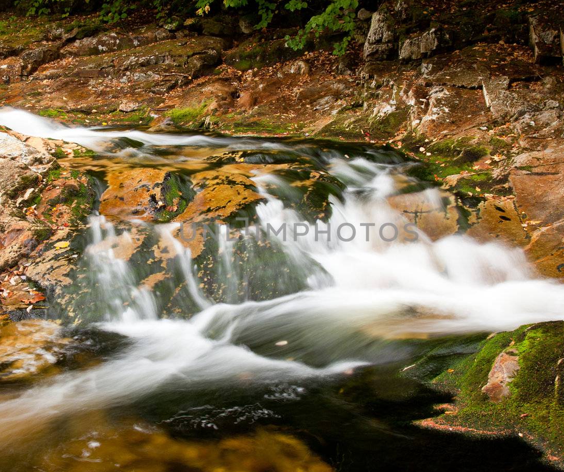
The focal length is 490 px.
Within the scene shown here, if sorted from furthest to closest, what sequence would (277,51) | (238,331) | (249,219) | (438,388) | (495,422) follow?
(277,51) > (249,219) > (238,331) > (438,388) > (495,422)

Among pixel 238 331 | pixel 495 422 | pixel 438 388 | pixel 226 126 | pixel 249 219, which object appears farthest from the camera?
pixel 226 126

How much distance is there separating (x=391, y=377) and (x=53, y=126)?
8327mm

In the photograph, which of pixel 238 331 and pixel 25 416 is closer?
pixel 25 416

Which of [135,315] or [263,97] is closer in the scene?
[135,315]

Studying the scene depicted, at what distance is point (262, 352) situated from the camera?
15.9 feet

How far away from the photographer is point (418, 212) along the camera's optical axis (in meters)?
6.80

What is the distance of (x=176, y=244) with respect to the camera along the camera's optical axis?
5.96 m

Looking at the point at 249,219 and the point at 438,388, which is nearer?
the point at 438,388

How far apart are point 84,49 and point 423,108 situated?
896 cm

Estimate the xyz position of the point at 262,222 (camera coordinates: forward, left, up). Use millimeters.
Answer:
(6341, 248, 180)

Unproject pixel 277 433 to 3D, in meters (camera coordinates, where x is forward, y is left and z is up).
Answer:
(3.36, 0.03, -1.34)

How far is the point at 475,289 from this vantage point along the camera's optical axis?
572 cm

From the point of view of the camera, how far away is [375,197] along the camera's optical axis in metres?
7.15

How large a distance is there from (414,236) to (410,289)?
0.97 meters

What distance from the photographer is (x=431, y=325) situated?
4.84 metres

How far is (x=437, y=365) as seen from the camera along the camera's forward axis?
12.9 feet

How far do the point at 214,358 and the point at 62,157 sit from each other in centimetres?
429

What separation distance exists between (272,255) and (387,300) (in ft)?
4.87

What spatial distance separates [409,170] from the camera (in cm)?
765

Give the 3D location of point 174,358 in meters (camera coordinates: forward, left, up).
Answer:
(4.82, 1.04, -1.18)

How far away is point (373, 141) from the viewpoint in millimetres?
8714

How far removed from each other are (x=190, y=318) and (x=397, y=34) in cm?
744
